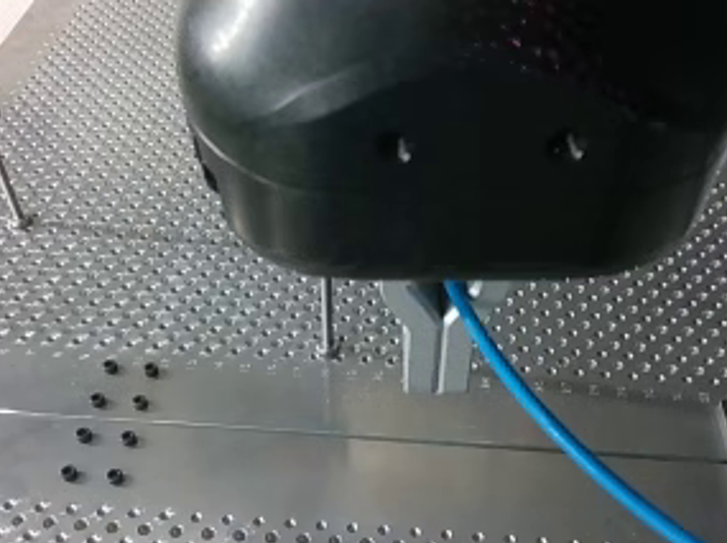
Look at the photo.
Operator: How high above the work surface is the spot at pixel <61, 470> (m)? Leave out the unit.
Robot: 0.000
